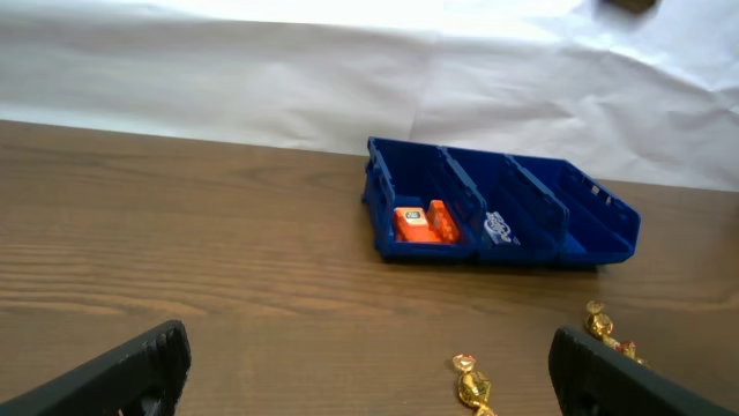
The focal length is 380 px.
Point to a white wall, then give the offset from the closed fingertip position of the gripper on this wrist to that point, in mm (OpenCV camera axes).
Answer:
(231, 80), offset (-189, -222, 443)

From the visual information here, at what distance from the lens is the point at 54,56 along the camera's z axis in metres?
0.50

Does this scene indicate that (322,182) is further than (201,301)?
Yes

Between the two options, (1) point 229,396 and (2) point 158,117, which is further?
(2) point 158,117

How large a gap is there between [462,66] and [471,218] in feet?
0.95

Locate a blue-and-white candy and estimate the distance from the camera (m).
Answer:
(498,227), 0.472 m

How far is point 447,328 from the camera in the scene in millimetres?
336

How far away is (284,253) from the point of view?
0.39 m

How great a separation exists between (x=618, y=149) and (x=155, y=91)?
0.80 meters

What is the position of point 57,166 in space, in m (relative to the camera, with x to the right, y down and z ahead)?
(-0.368, -0.051, 0.448)

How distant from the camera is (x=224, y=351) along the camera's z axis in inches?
10.96

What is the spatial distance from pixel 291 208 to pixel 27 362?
0.898 ft

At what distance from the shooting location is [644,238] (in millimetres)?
557

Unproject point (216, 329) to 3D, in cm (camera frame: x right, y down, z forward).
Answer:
(-11.4, 9.5, 29.3)

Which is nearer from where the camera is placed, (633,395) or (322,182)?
(633,395)

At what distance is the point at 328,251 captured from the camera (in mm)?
403

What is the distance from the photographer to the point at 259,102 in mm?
562

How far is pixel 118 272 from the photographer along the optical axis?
0.33 m

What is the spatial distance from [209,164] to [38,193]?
0.612 ft
